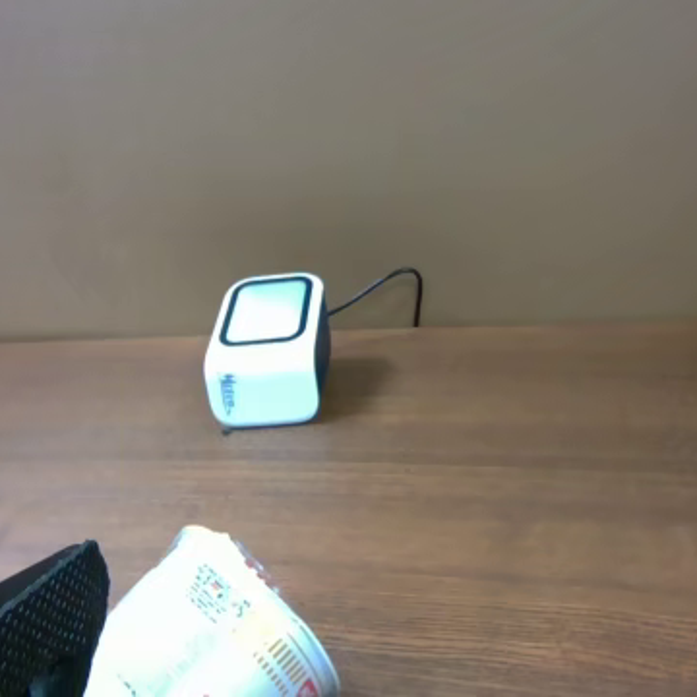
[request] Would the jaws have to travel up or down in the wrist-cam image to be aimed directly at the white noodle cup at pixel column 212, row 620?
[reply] down
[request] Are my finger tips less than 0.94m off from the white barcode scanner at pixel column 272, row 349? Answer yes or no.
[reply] Yes.
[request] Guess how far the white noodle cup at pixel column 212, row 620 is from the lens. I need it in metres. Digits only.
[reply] 0.230
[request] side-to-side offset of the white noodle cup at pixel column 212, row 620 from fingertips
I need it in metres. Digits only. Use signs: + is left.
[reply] 0.073
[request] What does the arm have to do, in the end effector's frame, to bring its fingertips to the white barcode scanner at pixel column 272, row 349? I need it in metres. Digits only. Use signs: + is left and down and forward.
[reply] [0.109, 0.133, 0.370]
